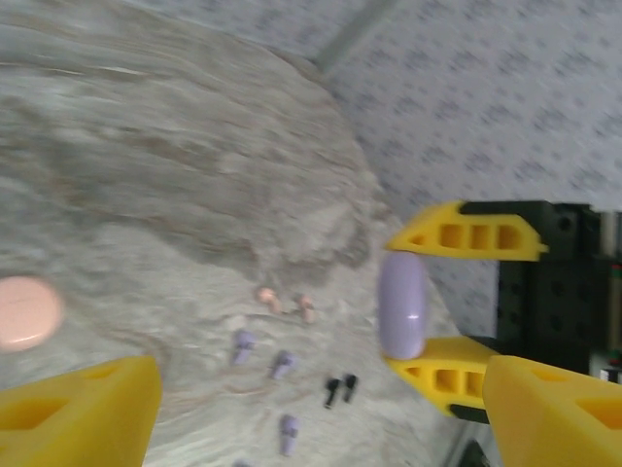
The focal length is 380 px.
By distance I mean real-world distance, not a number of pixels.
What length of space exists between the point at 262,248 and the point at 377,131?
0.472 metres

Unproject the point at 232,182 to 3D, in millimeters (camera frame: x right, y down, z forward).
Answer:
(-101, -63, 464)

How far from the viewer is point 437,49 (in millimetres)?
712

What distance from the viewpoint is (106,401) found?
0.071 m

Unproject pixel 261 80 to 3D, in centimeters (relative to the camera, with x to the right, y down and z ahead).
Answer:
(-8.7, -25.0, 61.7)

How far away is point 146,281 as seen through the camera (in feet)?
1.089

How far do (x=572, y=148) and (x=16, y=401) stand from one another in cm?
74.9

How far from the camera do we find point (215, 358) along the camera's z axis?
345 mm

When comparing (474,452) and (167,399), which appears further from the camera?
(474,452)

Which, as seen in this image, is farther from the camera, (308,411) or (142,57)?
(142,57)

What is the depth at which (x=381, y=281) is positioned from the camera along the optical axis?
0.165 meters

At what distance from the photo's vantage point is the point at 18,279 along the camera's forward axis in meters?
0.251

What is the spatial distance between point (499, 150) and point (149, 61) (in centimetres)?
58.1

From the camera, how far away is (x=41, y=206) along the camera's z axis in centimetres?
29.8

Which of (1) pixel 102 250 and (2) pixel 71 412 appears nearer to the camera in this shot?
(2) pixel 71 412

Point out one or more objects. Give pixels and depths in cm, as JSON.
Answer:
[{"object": "earbuds", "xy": [283, 364], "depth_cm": 39.4}]

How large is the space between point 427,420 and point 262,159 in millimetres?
426

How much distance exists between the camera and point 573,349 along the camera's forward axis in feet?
0.545
